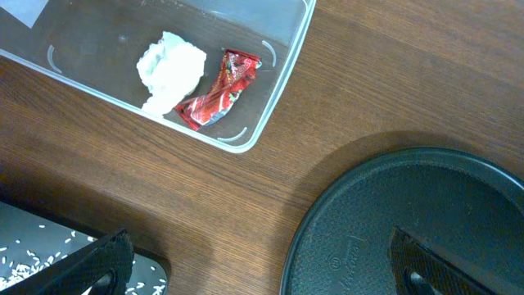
How far does the camera sit from the red wrapper at pixel 202,110? Answer in a sentence.
=> It's about 29.7 centimetres away.
Is the red wrapper at pixel 202,110 left or right of the robot hand? Tell me briefly.
=> left
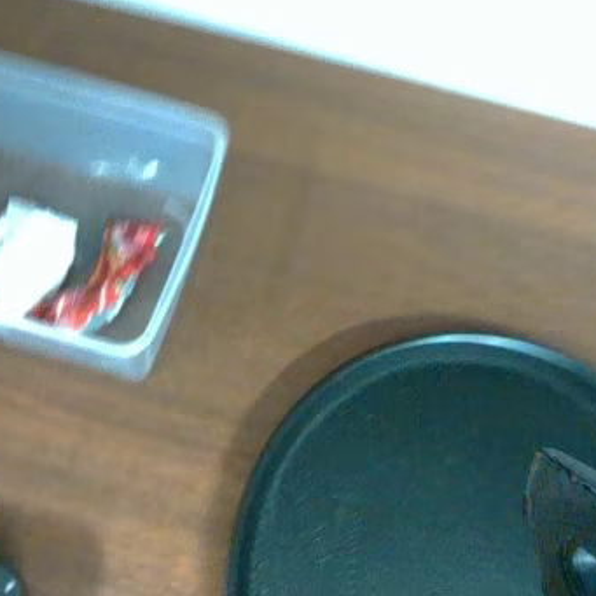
How far does the camera sit from the red wrapper at pixel 83,308? Answer in a sentence.
=> It's about 39.9 centimetres away.
Is the red wrapper at pixel 83,308 left or right of the robot hand? Tell me briefly.
=> left
